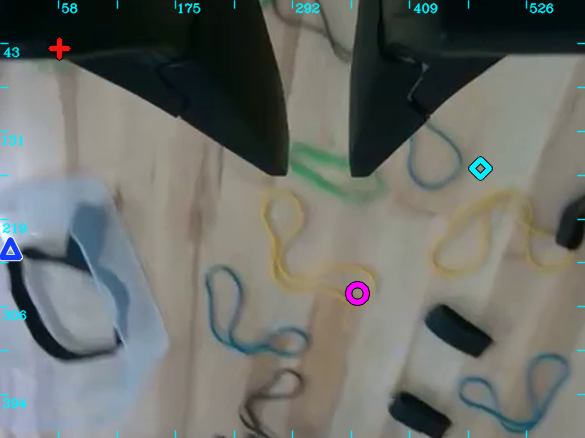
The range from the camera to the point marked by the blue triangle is 45.8 centimetres.
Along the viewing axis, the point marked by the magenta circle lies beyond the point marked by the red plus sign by 33.5 centimetres.
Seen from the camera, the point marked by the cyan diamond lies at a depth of 31.8 centimetres.
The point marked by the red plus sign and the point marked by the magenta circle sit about 35.1 centimetres from each other.
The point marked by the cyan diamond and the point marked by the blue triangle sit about 41.0 centimetres from each other.
